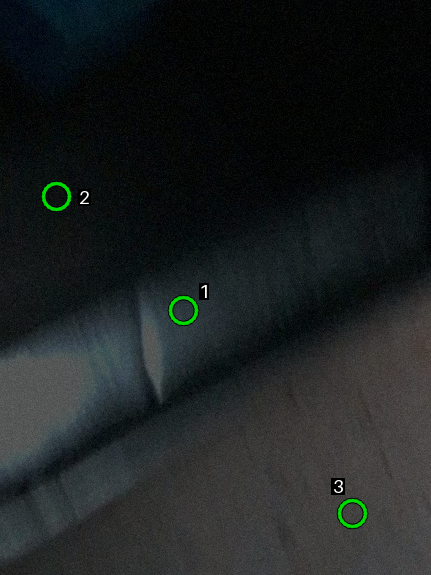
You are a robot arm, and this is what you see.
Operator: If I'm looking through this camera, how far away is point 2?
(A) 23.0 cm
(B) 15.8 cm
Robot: B
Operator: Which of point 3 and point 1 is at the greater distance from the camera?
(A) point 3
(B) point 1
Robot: A
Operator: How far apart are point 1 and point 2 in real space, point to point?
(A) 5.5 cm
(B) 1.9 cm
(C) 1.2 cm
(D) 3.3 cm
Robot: A
